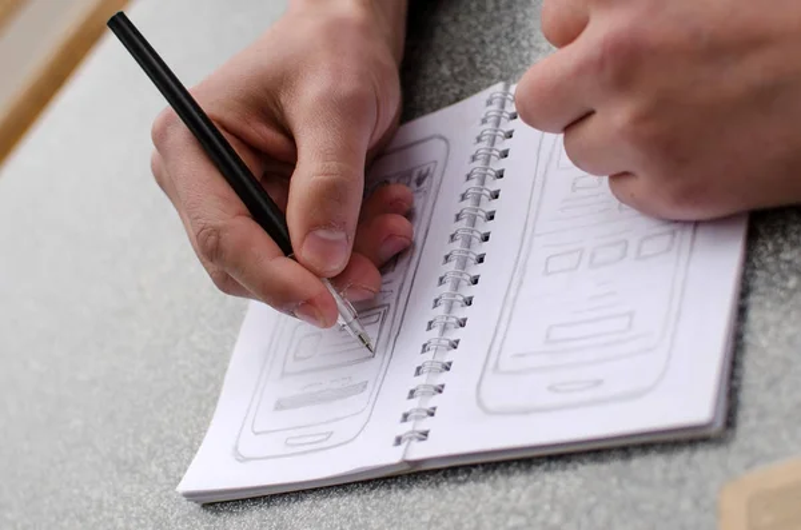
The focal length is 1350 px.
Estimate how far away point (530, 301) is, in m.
0.395
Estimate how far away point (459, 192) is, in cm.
44.6
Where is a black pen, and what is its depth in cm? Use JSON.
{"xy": [223, 158], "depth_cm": 44.4}
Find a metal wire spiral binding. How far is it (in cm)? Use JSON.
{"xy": [462, 259], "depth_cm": 42.1}
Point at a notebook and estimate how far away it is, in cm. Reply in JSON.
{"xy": [486, 327], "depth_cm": 39.6}
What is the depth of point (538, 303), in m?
0.392
